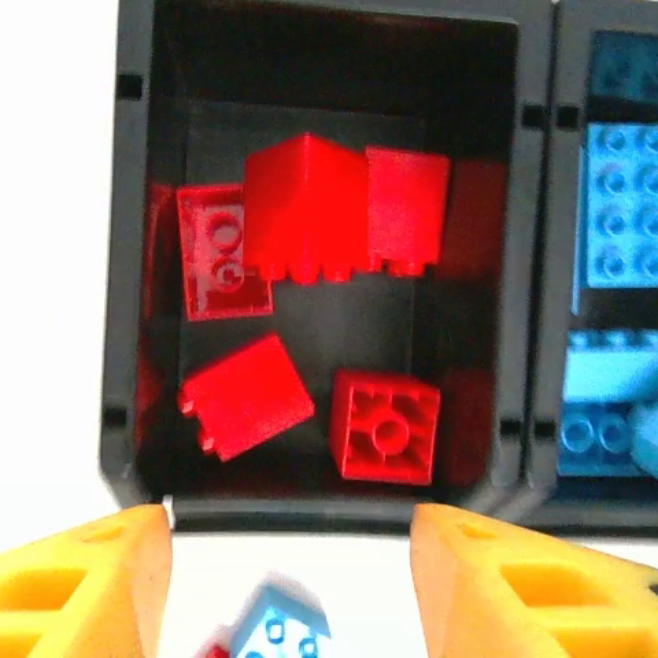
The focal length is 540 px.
Is the direct distance between the red lego at <246, 398> and the gripper's fingertips over 20 centimeters?
A: No
B: Yes
A
With respect to the picture, does the small red studded plastic brick at <221, 288> head down or up to reach the red lego at <246, 398>?
A: up
B: down
B
In the camera image, which side of the gripper is the small red studded plastic brick at <221, 288> on: left or right?
A: right
B: left
B
Would the fingertips go beyond being level with the small red studded plastic brick at <221, 288> if the gripper moved 5 centimeters the way it points?
A: No
B: Yes
A
